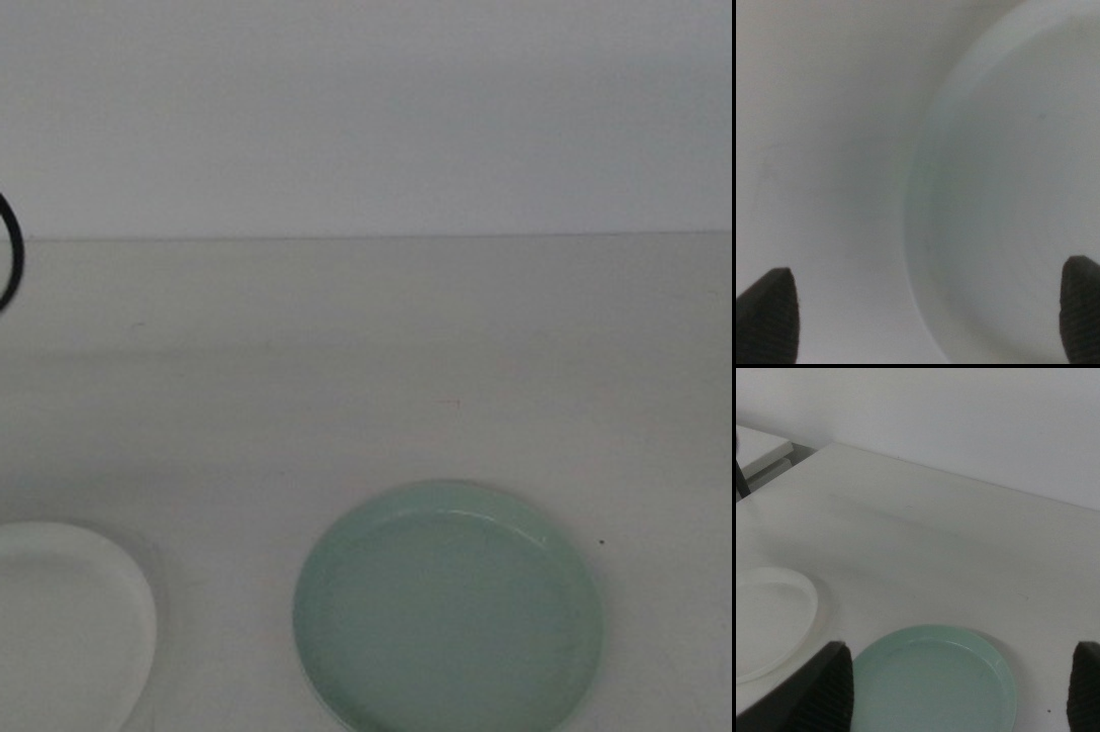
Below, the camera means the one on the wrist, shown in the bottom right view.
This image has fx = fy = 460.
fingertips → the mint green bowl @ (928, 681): 39.3 cm
